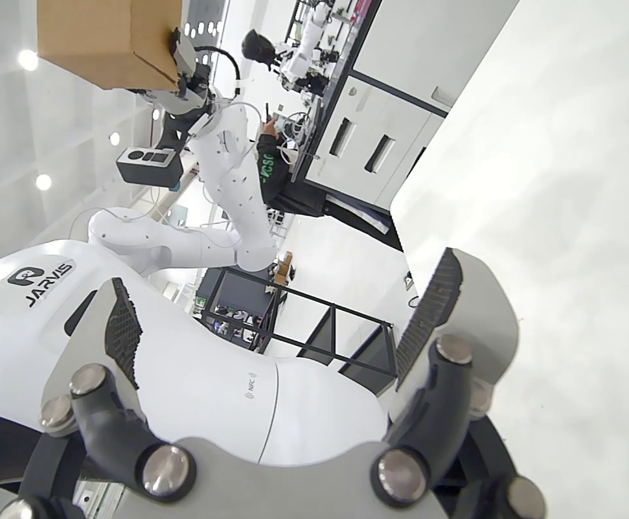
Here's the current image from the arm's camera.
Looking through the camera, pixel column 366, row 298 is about 2.78 meters away.
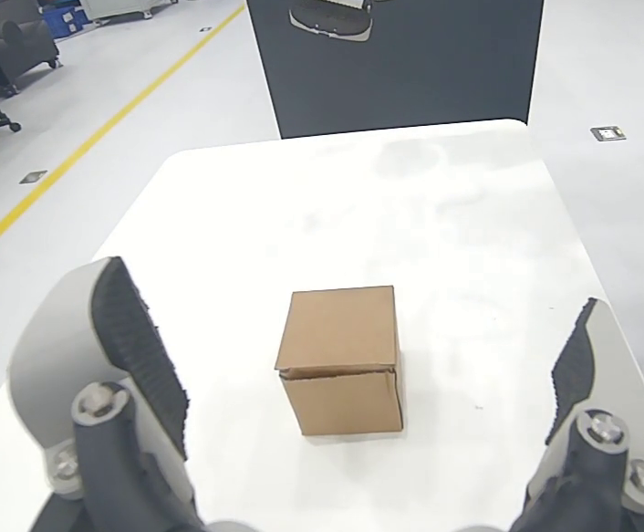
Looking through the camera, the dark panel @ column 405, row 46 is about 1.14 meters away.
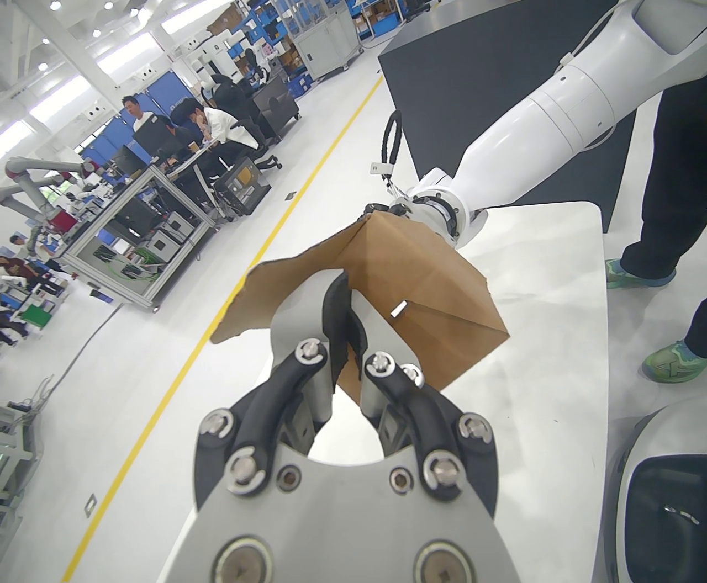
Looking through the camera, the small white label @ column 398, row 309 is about 0.13 meters away.
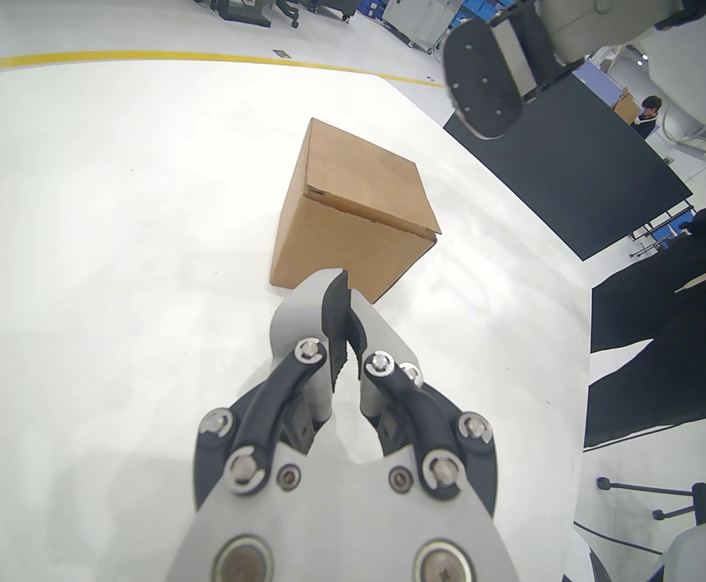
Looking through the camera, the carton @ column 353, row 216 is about 0.14 meters away.
